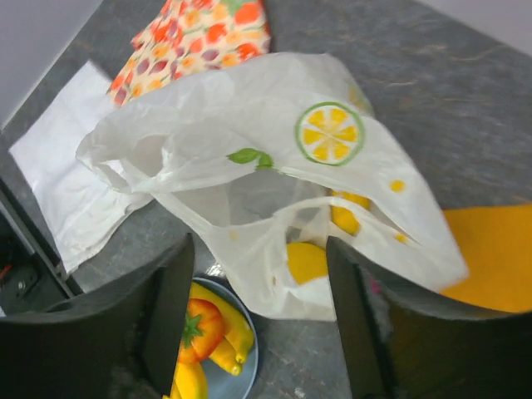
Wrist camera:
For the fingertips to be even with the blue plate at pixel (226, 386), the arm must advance 16 millimetres.
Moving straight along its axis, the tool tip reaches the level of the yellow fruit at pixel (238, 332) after 61 millimetres.
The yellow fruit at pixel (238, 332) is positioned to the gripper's left.
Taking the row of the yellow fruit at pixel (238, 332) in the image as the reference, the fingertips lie above it.
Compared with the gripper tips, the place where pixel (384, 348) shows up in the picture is lower.
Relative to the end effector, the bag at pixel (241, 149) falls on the left.
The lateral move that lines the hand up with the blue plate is 52 millimetres to the left.
